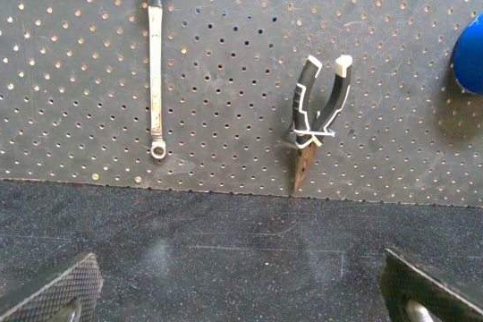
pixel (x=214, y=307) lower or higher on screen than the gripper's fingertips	lower
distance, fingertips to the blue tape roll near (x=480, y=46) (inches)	13.7
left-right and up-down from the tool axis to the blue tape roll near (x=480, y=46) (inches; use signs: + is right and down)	(9.1, -1.9)
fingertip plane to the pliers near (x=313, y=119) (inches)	10.3
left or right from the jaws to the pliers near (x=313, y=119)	right
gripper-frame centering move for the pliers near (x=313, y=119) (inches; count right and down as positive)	(3.1, 1.3)
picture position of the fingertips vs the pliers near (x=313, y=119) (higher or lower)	lower
